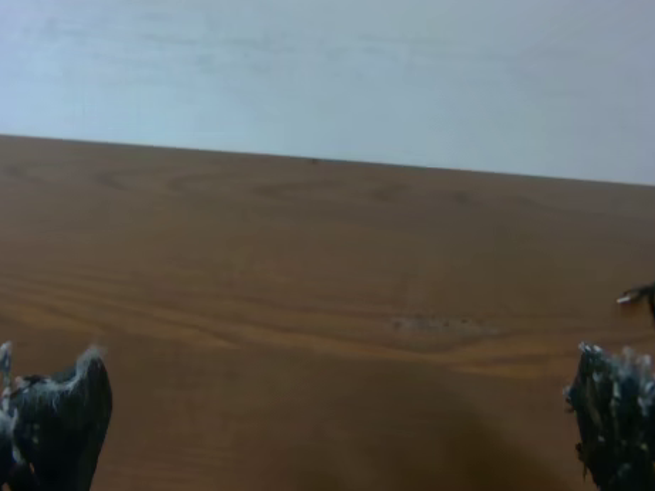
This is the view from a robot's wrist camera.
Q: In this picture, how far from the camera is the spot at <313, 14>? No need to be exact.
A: 0.52 m
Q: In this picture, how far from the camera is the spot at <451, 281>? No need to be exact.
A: 0.40 m
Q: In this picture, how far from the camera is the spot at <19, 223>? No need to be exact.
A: 0.45 m
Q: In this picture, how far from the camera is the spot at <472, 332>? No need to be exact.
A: 0.35 m
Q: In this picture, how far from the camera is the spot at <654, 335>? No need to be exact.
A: 0.35 m
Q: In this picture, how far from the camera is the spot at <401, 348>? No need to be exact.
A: 0.33 m
